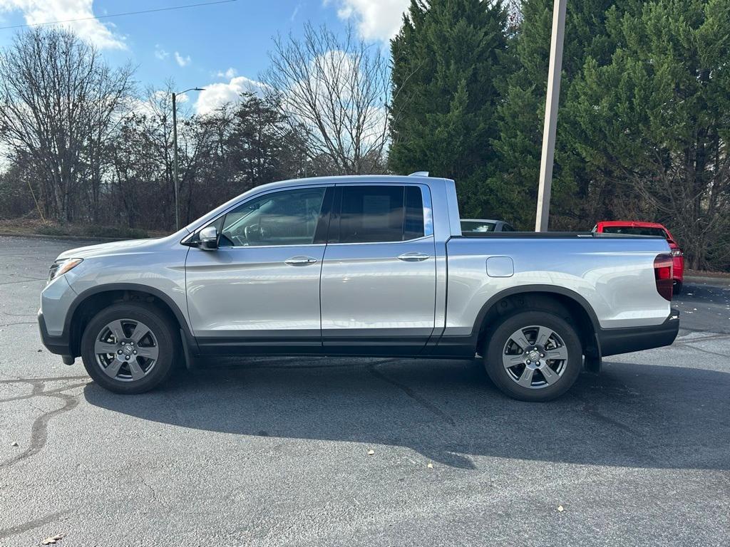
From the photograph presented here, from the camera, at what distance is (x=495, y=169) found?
20969 mm

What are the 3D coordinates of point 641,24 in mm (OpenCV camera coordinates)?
(8110, -7296, 16906)

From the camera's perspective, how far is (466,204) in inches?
851

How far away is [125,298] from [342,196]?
2.10m

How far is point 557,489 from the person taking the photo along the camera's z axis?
134 inches

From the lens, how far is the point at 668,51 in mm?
16125

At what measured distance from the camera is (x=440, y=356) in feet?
16.2

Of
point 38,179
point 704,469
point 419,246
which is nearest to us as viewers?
point 704,469

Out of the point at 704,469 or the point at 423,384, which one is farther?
the point at 423,384

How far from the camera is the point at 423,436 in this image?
4.20 m

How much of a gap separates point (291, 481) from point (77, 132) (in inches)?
1125

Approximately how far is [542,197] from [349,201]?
7803mm

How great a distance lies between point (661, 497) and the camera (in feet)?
10.9

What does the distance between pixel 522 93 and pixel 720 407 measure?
15909mm

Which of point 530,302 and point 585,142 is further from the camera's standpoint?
point 585,142

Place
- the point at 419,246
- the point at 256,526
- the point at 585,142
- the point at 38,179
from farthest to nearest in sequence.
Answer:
the point at 38,179, the point at 585,142, the point at 419,246, the point at 256,526

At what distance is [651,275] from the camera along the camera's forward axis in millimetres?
4754

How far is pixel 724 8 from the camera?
49.3ft

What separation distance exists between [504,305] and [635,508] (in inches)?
81.8

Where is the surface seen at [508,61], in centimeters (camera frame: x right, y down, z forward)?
(518, -764, 2081)

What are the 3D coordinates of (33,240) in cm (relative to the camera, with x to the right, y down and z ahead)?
(-1424, -142, 2478)

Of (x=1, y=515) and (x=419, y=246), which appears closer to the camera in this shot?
(x=1, y=515)

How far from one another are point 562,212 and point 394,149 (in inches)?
251
